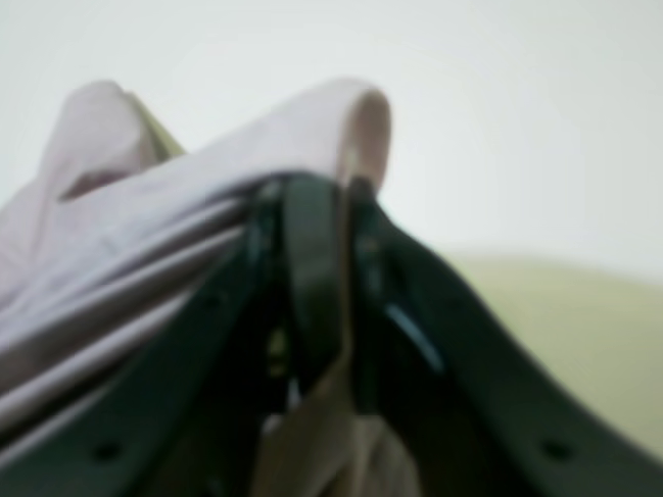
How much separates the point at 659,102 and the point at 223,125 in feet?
0.571

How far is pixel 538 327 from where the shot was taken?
0.182 metres

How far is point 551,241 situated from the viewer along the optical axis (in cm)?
19.0

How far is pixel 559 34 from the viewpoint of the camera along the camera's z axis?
0.213m

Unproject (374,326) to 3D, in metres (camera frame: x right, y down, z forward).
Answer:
(0.007, 0.013, 0.093)

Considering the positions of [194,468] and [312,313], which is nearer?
[194,468]

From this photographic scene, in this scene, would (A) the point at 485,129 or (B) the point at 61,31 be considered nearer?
(A) the point at 485,129

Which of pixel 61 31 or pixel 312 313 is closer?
pixel 312 313

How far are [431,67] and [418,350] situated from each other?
17.4cm

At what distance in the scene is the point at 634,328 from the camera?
0.173 metres

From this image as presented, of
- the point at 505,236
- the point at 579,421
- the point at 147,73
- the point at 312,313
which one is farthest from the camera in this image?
the point at 147,73

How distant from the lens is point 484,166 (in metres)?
0.207

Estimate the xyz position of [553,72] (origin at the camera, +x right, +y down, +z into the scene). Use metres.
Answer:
(0.083, -0.065, 0.209)

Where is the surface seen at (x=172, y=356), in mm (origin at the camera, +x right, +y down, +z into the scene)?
(-21, 14, 74)

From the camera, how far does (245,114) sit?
0.829 ft

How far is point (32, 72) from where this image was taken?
0.315m

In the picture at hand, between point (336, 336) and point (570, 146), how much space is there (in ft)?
0.464

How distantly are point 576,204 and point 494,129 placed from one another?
0.042 m

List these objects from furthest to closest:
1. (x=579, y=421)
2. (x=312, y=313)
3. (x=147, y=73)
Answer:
(x=147, y=73) → (x=312, y=313) → (x=579, y=421)

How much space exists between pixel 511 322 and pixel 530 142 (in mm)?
67

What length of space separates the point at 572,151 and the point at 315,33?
0.125 meters

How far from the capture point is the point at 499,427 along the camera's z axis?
61mm

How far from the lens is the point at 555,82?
8.17 inches
